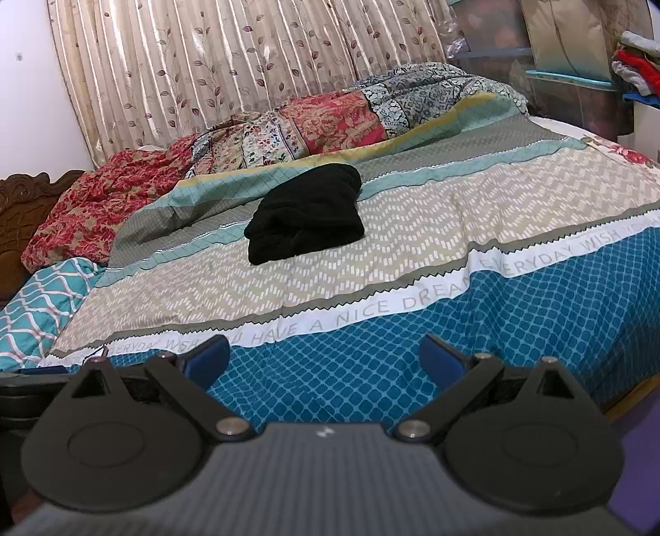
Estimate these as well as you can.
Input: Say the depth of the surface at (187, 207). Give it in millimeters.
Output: 854 mm
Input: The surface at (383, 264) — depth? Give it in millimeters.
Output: 400 mm
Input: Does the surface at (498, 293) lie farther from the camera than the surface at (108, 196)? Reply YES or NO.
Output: NO
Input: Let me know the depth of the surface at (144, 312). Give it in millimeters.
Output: 480 mm
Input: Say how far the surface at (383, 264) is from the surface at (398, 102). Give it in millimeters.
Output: 648 mm
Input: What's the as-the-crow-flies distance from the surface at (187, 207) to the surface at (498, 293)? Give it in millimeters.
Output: 845 mm
